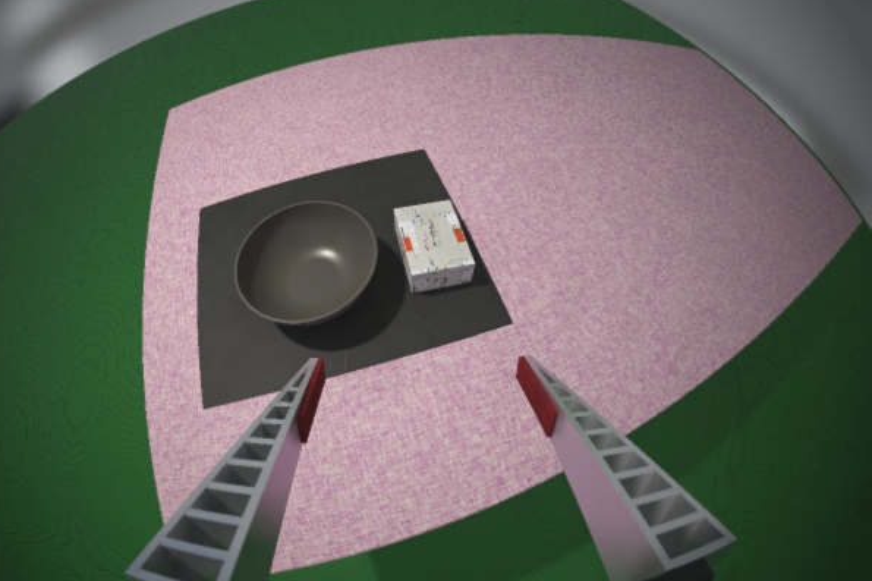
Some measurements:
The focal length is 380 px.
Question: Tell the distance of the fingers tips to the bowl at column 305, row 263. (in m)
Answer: around 0.355 meters

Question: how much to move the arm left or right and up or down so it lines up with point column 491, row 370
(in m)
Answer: right: 0.093 meters, down: 0.132 meters

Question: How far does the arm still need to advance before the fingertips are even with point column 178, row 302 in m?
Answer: around 0.298 meters

